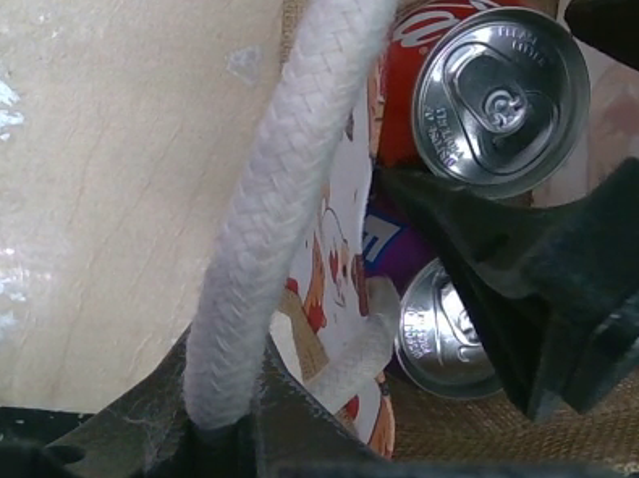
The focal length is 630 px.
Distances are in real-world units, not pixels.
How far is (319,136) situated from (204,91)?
0.221 metres

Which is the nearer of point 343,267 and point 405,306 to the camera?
point 343,267

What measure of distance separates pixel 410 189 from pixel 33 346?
20.8 cm

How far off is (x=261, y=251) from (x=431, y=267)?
0.130 m

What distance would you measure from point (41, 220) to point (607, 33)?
23.2 centimetres

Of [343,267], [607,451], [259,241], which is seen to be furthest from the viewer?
[607,451]

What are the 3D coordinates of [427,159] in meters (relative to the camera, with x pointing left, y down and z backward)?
(-0.030, -0.023, -0.180)

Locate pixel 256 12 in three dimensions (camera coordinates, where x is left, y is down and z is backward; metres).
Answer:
(0.028, -0.098, -0.269)

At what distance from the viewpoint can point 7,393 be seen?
291mm

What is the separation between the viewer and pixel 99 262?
28.4 cm

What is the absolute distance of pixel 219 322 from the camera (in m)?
0.070

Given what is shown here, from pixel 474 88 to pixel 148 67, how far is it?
149mm

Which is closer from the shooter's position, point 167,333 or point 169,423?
point 169,423

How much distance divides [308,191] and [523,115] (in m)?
0.135

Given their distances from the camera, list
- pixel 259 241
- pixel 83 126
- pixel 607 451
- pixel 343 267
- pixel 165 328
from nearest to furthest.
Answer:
pixel 259 241 < pixel 343 267 < pixel 607 451 < pixel 83 126 < pixel 165 328

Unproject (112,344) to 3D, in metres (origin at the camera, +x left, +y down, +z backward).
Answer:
(0.100, 0.051, -0.297)

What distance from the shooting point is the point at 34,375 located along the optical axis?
0.292m

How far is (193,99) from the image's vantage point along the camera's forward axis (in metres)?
0.273

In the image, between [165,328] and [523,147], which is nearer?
[523,147]

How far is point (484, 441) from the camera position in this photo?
191 mm

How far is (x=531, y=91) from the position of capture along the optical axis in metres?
0.182

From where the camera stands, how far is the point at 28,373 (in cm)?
29.1

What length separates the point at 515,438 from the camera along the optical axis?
0.193 meters
